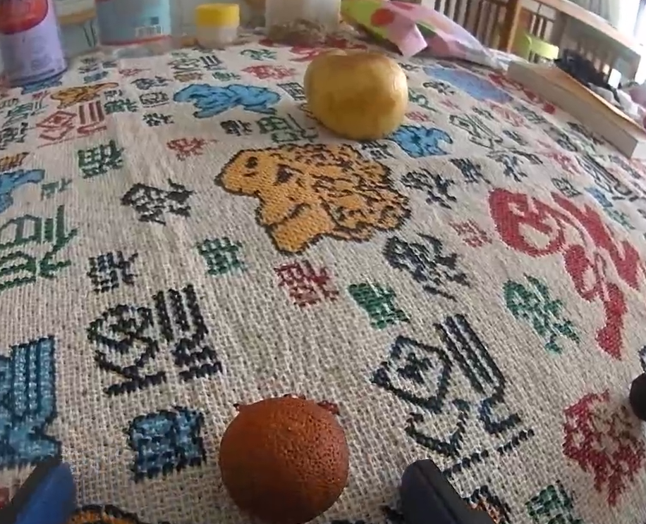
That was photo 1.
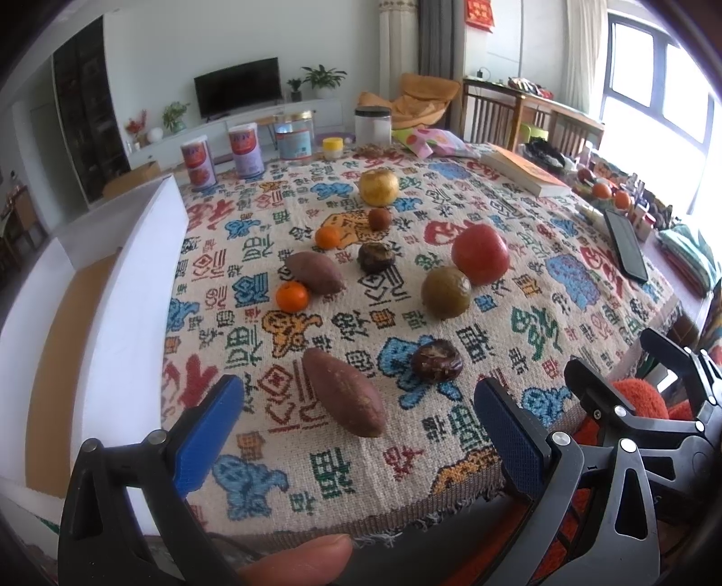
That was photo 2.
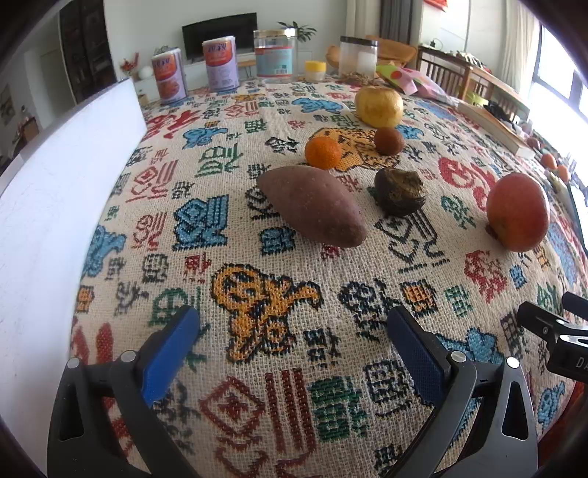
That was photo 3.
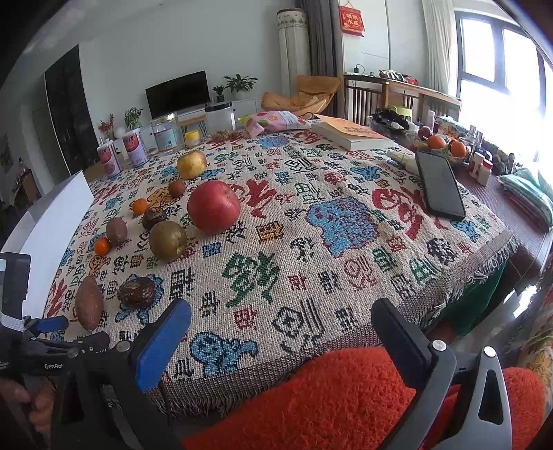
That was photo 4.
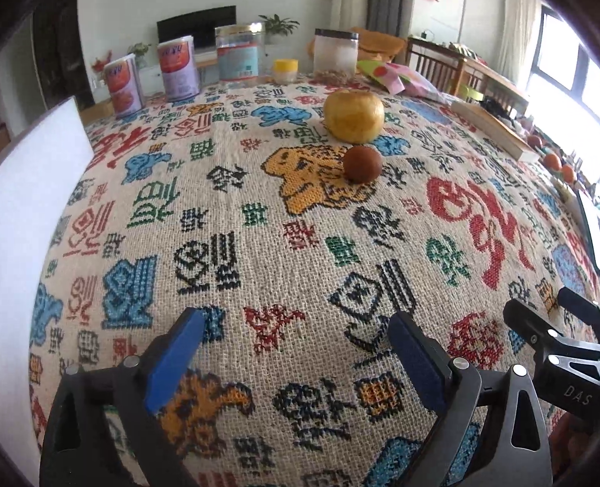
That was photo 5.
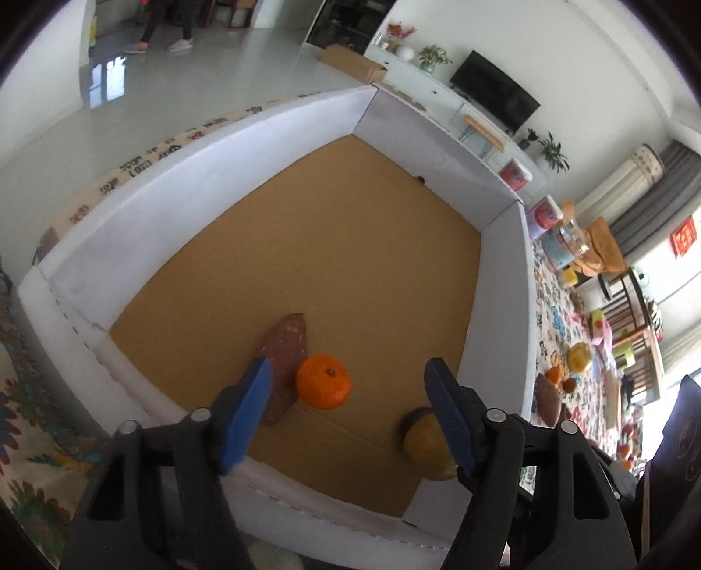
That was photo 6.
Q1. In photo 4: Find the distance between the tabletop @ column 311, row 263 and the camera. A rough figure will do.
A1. 224 millimeters

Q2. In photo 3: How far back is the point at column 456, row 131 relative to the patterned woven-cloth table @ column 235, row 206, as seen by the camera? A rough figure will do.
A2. 116 millimeters

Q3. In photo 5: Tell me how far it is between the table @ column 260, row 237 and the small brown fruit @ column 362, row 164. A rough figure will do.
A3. 96 millimeters

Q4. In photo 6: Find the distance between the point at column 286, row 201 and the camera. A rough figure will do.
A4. 279 millimeters

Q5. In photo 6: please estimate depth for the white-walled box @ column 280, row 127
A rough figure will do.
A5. 216 millimeters

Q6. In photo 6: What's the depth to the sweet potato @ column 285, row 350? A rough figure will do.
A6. 180 millimeters

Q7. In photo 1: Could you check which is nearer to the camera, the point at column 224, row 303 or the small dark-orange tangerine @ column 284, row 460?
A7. the small dark-orange tangerine @ column 284, row 460

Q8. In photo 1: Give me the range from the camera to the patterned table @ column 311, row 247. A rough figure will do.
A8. 180 millimeters

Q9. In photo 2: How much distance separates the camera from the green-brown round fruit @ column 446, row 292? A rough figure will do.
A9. 244 millimeters

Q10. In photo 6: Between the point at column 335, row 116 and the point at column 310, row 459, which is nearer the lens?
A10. the point at column 310, row 459

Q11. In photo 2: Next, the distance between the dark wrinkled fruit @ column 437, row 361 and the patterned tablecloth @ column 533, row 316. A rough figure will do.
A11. 150 millimeters

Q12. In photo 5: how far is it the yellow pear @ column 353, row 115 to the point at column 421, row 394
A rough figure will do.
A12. 219 millimeters

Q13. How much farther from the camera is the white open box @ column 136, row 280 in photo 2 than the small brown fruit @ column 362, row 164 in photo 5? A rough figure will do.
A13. 44 millimeters

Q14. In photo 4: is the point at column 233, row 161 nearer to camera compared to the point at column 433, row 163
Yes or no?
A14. no

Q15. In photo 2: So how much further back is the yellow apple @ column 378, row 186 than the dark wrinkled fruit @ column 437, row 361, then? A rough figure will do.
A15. 182 millimeters

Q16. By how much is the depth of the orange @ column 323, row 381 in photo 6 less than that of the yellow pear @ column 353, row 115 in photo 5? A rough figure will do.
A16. 32 millimeters

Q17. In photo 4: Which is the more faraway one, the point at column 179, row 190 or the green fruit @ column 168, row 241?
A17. the point at column 179, row 190

